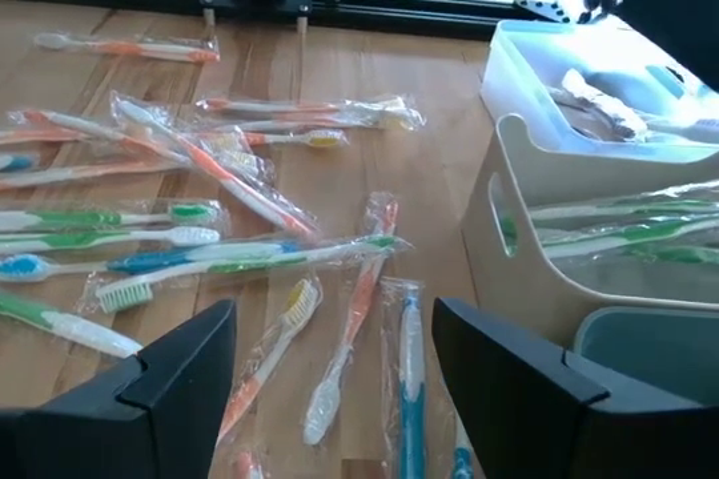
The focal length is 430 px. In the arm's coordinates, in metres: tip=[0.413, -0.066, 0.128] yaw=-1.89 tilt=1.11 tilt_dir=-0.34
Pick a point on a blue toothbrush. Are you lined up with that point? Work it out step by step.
Blue toothbrush: pixel (21, 268)
Going straight down, the gripper lands at: (307, 466)
Offset right in the picture ≈ -0.169 m
Offset up in the picture ≈ 0.096 m
Picture right, in the arm's axes = (cos(yaw), sin(yaw)) = (cos(-1.89), sin(-1.89)) = (-0.314, -0.949)
Picture up, in the arm's axes = (-sin(yaw), cos(yaw)) = (0.949, -0.314)
Move = offset right * picture right + offset up * picture up = -0.169 * (-0.314, -0.949) + 0.096 * (0.949, -0.314) = (0.144, 0.130) m
New position = tip + move = (0.413, -0.066) + (0.144, 0.130) = (0.557, 0.064) m
Length of the move = sqrt(0.144^2 + 0.130^2) = 0.194 m
Lined up (within 0.02 m)? 0.194 >= 0.02, so no
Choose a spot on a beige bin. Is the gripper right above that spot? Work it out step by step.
Beige bin: pixel (530, 177)
Going straight down, the gripper lands at: (307, 466)
Offset right in the picture ≈ 0.154 m
Offset up in the picture ≈ 0.178 m
Picture right, in the arm's axes = (cos(yaw), sin(yaw)) = (cos(-1.89), sin(-1.89)) = (-0.314, -0.949)
Picture up, in the arm's axes = (-sin(yaw), cos(yaw)) = (0.949, -0.314)
Move = offset right * picture right + offset up * picture up = 0.154 * (-0.314, -0.949) + 0.178 * (0.949, -0.314) = (0.121, -0.202) m
New position = tip + move = (0.413, -0.066) + (0.121, -0.202) = (0.534, -0.268) m
Length of the move = sqrt(0.121^2 + (-0.202)^2) = 0.235 m
Lined up (within 0.02 m)? 0.235 >= 0.02, so no
